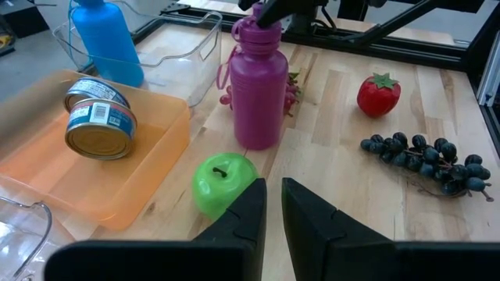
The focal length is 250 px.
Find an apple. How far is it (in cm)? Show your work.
Location: (226, 174)
Edges: (196, 204), (243, 156)
Span in pixels = √((243 − 196)² + (204 − 156)²) = 67 px
True span ≈ 7.4 cm
Distance = focal length × true span ÷ span in pixels = 250 × 7.4 ÷ 67 = 27.6 cm
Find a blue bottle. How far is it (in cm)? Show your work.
Location: (98, 18)
Edges: (88, 52), (128, 32)
Span in pixels = √((128 − 88)² + (52 − 32)²) = 45 px
True span ≈ 7.3 cm
Distance = focal length × true span ÷ span in pixels = 250 × 7.3 ÷ 45 = 40.6 cm
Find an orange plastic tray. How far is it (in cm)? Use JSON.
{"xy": [99, 188], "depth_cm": 34.1}
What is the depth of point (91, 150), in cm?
34.3
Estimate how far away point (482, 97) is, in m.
0.473
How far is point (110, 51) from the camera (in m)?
0.417
